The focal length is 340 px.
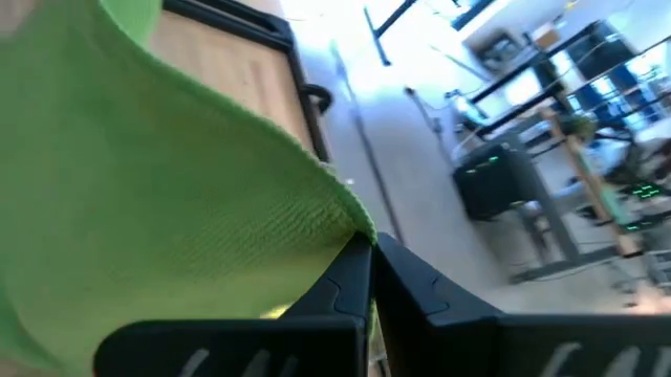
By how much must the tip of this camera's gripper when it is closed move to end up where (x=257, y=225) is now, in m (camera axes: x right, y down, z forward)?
(-0.040, -0.006, 0.012)

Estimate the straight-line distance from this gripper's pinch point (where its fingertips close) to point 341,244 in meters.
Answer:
0.011

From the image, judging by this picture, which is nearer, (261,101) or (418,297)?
(418,297)

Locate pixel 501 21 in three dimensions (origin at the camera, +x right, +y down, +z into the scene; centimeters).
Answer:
(193.6, -200.7, 401.6)

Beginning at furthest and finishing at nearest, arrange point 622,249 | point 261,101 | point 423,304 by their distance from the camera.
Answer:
point 622,249 → point 261,101 → point 423,304

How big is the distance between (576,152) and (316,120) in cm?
254.1

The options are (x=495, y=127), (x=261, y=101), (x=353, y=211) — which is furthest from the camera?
(x=495, y=127)

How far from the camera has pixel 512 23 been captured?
13.167ft

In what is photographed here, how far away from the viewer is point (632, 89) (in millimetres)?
2834

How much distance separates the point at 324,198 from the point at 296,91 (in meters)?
0.605

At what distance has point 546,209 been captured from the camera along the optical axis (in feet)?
7.994

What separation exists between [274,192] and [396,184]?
7.427 ft

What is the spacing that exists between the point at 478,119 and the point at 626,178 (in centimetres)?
129.8

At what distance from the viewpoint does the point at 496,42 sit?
4.208 metres

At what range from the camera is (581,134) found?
8.285 feet

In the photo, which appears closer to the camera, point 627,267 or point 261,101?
point 261,101

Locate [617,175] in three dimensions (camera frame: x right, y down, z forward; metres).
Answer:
(2.254, -0.117, 2.730)

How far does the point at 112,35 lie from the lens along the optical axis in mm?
122

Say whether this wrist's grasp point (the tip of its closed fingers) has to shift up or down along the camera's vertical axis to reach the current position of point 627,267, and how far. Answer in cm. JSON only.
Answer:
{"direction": "down", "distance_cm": 79.1}

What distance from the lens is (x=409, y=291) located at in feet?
0.220

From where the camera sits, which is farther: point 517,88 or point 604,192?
point 517,88

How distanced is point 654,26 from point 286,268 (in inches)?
168.18

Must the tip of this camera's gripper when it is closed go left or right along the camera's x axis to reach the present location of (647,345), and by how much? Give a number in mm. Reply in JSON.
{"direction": "right", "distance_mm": 22}

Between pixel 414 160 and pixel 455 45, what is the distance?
2.425 meters

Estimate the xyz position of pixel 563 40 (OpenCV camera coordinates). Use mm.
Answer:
(1913, -1276, 2869)

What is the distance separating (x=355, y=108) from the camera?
2.446 m

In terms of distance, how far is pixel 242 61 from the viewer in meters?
0.617
